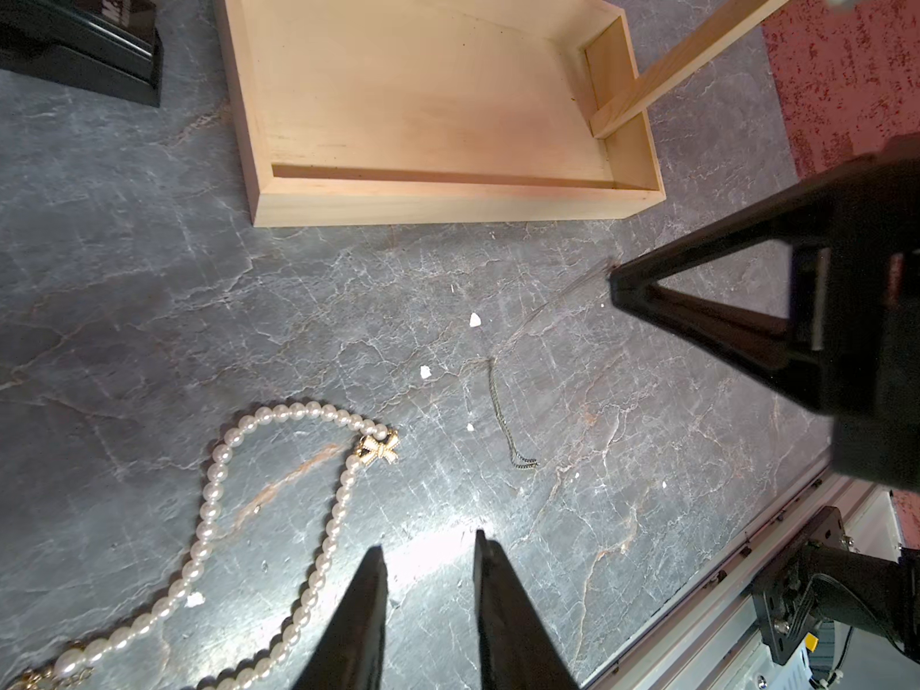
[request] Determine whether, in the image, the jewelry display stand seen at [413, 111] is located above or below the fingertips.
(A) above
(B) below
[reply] A
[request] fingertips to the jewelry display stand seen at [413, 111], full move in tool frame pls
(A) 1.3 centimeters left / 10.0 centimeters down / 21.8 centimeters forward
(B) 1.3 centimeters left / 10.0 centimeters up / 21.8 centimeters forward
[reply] B
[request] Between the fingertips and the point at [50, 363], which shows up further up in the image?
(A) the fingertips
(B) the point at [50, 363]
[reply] B
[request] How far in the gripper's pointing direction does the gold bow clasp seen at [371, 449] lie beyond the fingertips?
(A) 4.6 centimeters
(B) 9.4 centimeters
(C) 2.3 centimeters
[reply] B
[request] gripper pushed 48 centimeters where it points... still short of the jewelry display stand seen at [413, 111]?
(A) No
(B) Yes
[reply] A
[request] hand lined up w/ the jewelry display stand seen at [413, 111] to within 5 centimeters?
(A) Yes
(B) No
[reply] B
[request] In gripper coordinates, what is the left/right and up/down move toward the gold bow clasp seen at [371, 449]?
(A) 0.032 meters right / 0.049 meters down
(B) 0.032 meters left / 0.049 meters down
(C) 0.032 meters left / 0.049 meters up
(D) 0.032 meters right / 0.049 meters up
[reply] B
